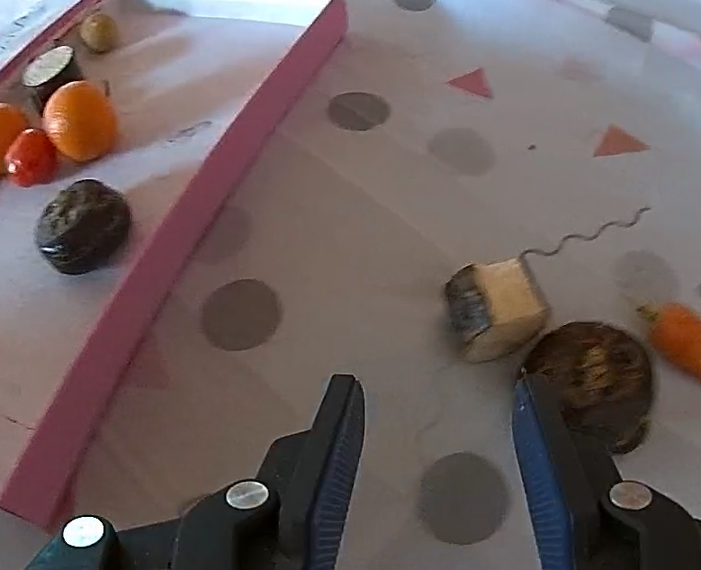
So which is further, the surface at (x=163, y=237) or the pink-rimmed tray at pixel (x=234, y=155)?
=> I think the pink-rimmed tray at pixel (x=234, y=155).
Distance of the cut chunk at pixel (x=497, y=312) relative to the surface at (x=426, y=332), in millimeters?
=> About 35 mm, straight-line.
What's the distance to the carrot at pixel (x=699, y=353) from the camera position, in millimeters?
=> 176 mm, roughly.
Work out how far the surface at (x=301, y=523) is from the camera's viewpoint. I need it in millimeters.
=> Depth: 76 mm.
Is the dark round fruit at pixel (x=591, y=368) nearer to the camera than the surface at (x=426, y=332), or the other way round?
=> The dark round fruit at pixel (x=591, y=368) is nearer the lens.
What's the length of the vector from the dark round fruit at pixel (x=591, y=368) to the surface at (x=301, y=523), in millimeters?
=> Somewhere around 119 mm.
Can you tell if the surface at (x=458, y=565) is more than 300 mm away from the camera?
=> No
